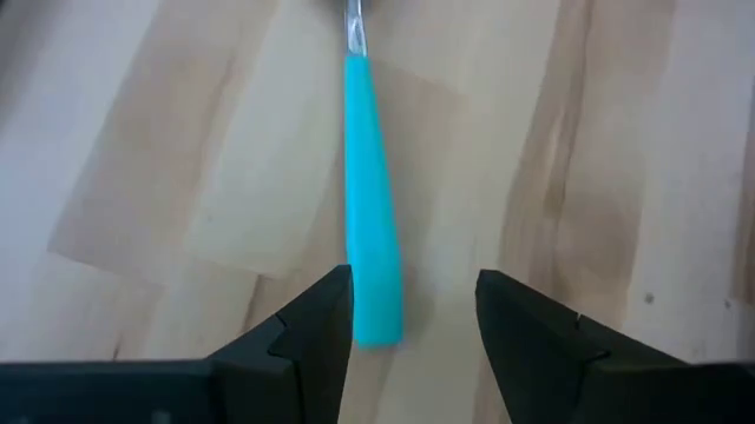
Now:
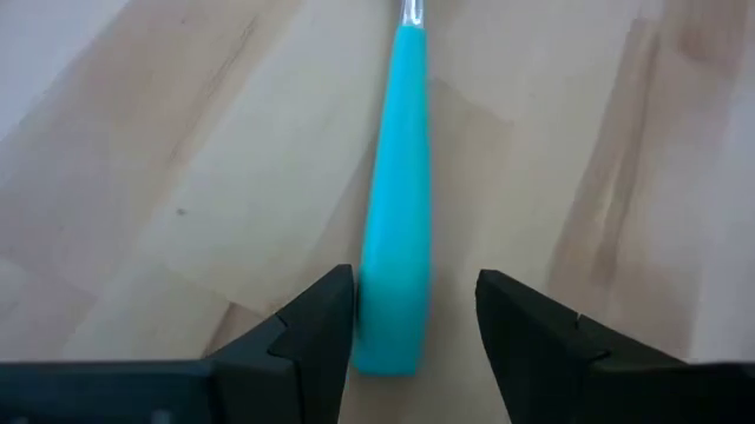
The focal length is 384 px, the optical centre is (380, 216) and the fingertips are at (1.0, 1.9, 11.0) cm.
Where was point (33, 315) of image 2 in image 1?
[123, 302]
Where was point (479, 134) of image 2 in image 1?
[433, 107]
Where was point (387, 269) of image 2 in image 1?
[367, 258]
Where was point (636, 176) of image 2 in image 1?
[578, 120]
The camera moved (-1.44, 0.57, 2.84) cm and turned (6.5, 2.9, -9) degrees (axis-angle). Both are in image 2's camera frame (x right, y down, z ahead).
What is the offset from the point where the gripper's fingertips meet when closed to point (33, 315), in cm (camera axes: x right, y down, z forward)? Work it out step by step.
Same point in image 1: (123, 302)
Lens distortion: small
With the camera's turn undone = (123, 302) rotated by (-6.5, -2.9, 9) degrees = (72, 307)
Parallax in x = 72 − 33 = 39 px
Pixels from centre = 72 − 380 = -308 px
Depth = (focal length × move right − pixels from centre × move ahead) / parallax = (384 × (-1.44) − (-308) × 2.84) / 39 = (-552.96 − (-874.72)) / 39 = 321.76 / 39 = 8.3 cm
Right of the camera ≈ -7.6 cm
Down from the camera ≈ 2.2 cm
From the fingertips = (right, down, depth) − fingertips = (-7.6, 2.2, 8.3) − (1.0, 1.9, 11.0) = (-8.6, 0.3, -2.7) cm
Between the fingers? no
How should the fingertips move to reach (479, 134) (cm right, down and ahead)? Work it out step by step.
Same point in image 1: (433, 107)
Lens distortion: small
With the camera's turn undone = (433, 107) rotated by (-6.5, -2.9, 9) degrees = (425, 161)
Parallax in x = 425 − 479 = -54 px
Pixels from centre = 425 − 380 = 45 px
Depth = (focal length × move right − pixels from centre × move ahead) / parallax = (384 × (-1.44) − 45 × 2.84) / (-54) = (-552.96 − 127.8) / (-54) = -680.76 / (-54) = 12.6 cm
Right of the camera = (x − centre x) × depth / focal length = (479 − 380) × 12.6 / 384 = 3.2 cm
Down from the camera = (y − centre y) × depth / focal length = (134 − 216) × 12.6 / 384 = -2.7 cm
From the fingertips = (right, down, depth) − fingertips = (3.2, -2.7, 12.6) − (1.0, 1.9, 11.0) = (2.2, -4.6, 1.6) cm
Between the fingers? no
